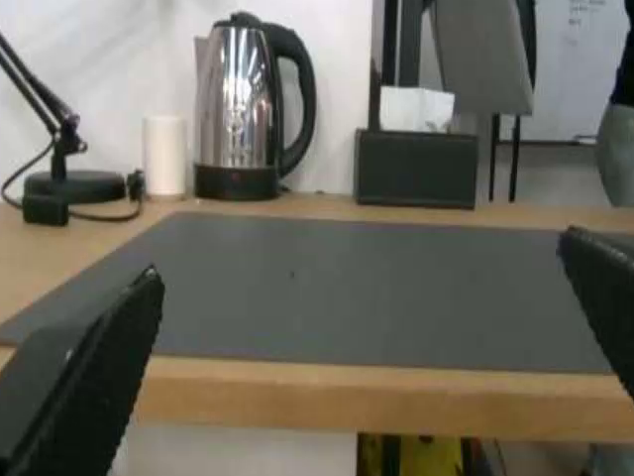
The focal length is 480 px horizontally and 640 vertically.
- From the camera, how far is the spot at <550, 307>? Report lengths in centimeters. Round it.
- About 34 cm
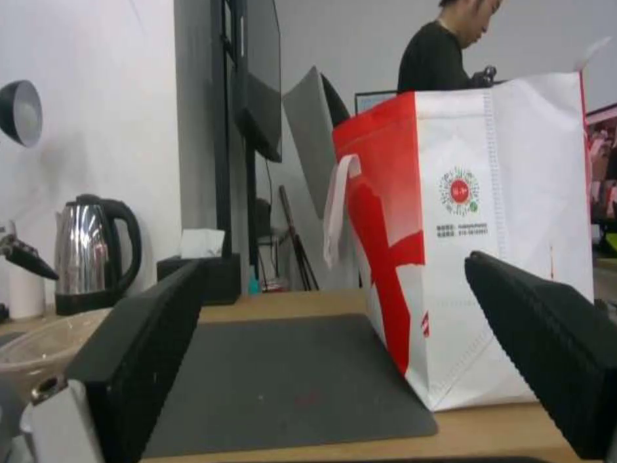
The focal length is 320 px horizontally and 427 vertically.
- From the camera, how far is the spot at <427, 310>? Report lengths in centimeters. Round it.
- About 35 cm
